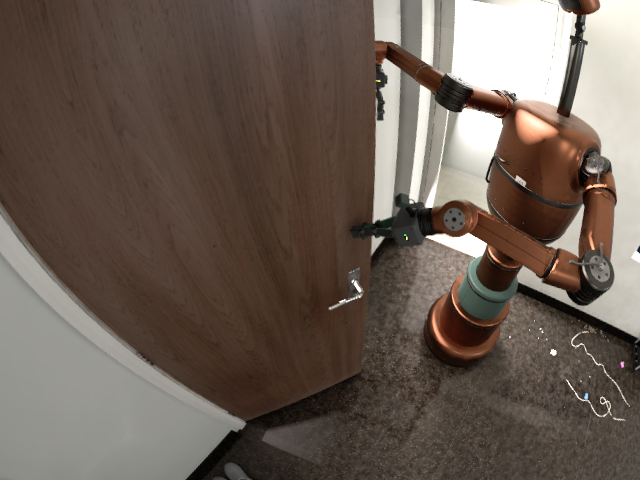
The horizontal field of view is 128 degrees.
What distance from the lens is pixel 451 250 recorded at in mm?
2282

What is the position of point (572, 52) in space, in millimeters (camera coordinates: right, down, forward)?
(790, -587, 504)

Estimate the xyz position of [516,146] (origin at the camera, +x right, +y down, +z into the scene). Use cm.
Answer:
(64.4, -30.6, 75.2)

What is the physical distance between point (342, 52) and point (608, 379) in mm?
2670

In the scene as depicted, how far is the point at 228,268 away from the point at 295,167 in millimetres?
286

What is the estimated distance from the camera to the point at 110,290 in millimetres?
531

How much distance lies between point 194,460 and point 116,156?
61.69 inches

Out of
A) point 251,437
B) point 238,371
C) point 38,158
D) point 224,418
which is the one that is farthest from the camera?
point 251,437

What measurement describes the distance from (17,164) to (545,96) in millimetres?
2212

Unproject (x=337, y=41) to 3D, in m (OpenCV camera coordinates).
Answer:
(0.031, -0.351, 0.422)

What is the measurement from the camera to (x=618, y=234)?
1.10 metres

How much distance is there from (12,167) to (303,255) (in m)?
0.69

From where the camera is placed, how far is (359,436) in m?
1.36

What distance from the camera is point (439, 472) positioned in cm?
113.2

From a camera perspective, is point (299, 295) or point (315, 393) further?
point (315, 393)

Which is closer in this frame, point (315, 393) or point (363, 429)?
point (363, 429)

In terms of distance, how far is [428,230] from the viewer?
0.58 meters

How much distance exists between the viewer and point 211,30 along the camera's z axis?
0.33m

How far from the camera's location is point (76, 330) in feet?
1.65

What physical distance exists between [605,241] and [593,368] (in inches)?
75.04

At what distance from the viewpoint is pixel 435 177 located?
2.10m

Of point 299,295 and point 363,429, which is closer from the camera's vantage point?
point 299,295

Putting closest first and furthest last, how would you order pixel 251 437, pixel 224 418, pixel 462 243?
pixel 224 418 → pixel 251 437 → pixel 462 243
